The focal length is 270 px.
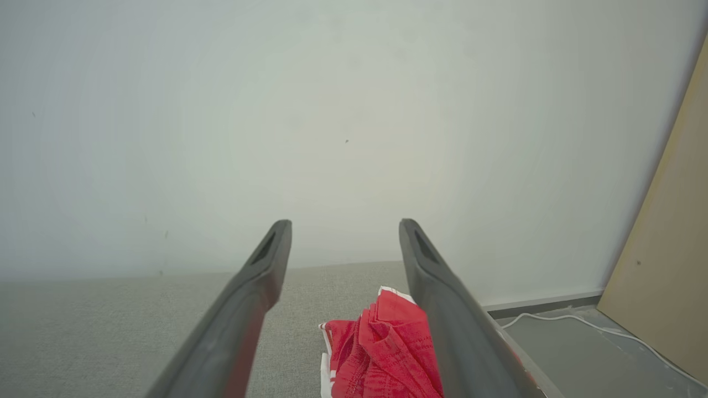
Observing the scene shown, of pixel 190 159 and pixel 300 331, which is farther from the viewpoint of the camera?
pixel 190 159

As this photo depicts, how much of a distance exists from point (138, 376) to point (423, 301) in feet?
1.009

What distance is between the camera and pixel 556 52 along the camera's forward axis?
56.3cm

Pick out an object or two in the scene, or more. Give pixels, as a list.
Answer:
- tan board (669, 266)
- white cable (599, 328)

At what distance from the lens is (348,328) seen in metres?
0.279

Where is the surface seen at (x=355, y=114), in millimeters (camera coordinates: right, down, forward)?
(3, -163, 532)

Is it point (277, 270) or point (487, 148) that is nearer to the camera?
point (277, 270)

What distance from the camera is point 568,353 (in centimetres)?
69.1

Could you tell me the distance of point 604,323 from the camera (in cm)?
78.2

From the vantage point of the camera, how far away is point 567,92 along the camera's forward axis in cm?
59.7

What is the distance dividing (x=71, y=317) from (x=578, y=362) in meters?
1.013

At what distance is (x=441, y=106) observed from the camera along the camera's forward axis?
55.7cm

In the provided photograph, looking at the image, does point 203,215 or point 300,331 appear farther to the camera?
point 203,215

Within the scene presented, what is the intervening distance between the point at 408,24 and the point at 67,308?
672 mm

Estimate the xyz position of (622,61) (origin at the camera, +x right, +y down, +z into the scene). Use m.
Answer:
(0.621, -0.316, 0.596)

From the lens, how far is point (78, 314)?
0.313 meters

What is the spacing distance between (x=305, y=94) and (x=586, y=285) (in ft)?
3.245

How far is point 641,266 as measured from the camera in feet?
2.357
